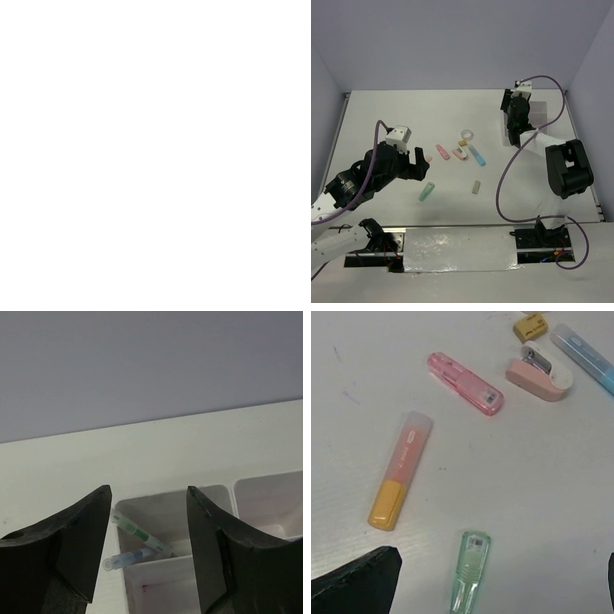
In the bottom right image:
Not the length, the width: how wide is the small yellow block located at [531, 326]?
A grasp on the small yellow block located at [531, 326] requires a jaw opening of about 2.5cm.
Planning a pinch grasp on the pink stick located at [464, 383]: how wide is it?
To fit around the pink stick located at [464, 383], the fingers should spread 2.5cm.
Tell me the width of the orange highlighter located at [400, 469] in the real world.
The span of the orange highlighter located at [400, 469] from edge to edge is 2.5cm.
